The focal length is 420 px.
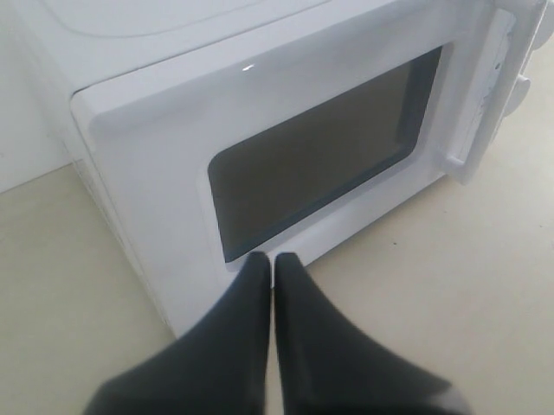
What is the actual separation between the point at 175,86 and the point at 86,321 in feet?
1.010

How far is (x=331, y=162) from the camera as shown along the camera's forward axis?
0.359 metres

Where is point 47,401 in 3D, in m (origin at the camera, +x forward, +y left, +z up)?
(0.367, 0.195, -0.182)

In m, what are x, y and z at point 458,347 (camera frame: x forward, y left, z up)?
(0.384, -0.163, -0.142)

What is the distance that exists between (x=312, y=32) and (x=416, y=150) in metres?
0.242

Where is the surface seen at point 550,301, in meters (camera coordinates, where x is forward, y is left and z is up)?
(0.412, -0.264, -0.108)

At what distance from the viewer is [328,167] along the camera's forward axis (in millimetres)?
361

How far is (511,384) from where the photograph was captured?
359 millimetres

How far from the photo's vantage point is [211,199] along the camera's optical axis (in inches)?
11.04

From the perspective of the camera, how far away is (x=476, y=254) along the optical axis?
45.6 cm

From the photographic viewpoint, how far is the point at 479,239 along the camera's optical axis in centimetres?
47.0

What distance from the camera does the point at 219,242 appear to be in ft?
1.035

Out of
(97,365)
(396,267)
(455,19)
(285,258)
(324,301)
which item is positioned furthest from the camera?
(396,267)

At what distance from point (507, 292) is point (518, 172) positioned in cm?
19.1

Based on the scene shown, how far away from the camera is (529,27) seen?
32.0cm

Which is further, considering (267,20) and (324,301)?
(267,20)

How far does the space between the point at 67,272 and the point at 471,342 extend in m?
0.411

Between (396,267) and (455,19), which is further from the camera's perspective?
(396,267)

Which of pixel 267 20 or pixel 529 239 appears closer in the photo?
pixel 267 20

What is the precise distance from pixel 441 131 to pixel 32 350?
1.478 feet

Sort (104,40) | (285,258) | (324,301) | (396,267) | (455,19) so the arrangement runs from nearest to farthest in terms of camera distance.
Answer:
(324,301)
(285,258)
(104,40)
(455,19)
(396,267)

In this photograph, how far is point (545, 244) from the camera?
46.1 centimetres

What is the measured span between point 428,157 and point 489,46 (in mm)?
134
